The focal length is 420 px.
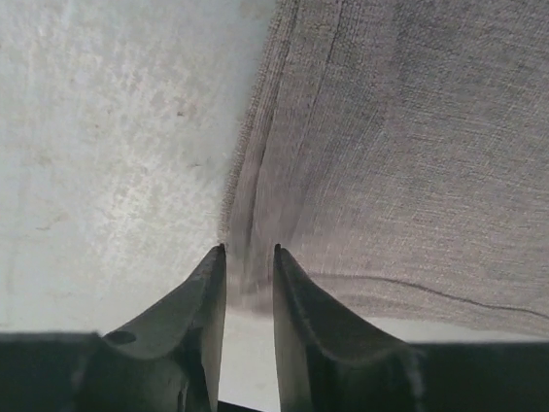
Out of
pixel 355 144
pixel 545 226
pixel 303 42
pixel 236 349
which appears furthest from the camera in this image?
pixel 236 349

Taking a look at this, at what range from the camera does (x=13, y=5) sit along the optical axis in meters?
0.110

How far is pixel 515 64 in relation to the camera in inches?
4.73

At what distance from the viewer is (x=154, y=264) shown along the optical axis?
180mm

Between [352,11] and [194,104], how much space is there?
0.053 m

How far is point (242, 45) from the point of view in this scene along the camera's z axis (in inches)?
4.60

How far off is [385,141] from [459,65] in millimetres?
30

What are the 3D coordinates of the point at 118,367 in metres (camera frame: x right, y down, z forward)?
(-0.016, 0.016, 0.041)

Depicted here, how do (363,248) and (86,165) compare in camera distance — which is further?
(363,248)

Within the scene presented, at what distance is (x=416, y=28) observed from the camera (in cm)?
11.4

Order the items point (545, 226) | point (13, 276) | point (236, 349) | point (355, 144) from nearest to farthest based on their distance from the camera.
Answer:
point (355, 144) < point (545, 226) < point (13, 276) < point (236, 349)

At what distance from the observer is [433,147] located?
0.138m

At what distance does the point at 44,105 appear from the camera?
0.130 metres

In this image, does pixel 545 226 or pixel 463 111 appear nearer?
pixel 463 111

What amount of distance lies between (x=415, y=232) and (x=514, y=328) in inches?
3.47

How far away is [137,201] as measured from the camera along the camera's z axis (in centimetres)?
15.6

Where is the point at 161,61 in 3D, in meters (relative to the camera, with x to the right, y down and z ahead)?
(-0.033, -0.042, 0.120)

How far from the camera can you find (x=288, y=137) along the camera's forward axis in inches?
5.37

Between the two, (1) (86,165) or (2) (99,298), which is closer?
(1) (86,165)

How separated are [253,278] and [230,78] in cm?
9.3

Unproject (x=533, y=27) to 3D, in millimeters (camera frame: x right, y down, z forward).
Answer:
(68, -47, 113)

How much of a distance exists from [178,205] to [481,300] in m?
0.139

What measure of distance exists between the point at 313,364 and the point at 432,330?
0.534ft
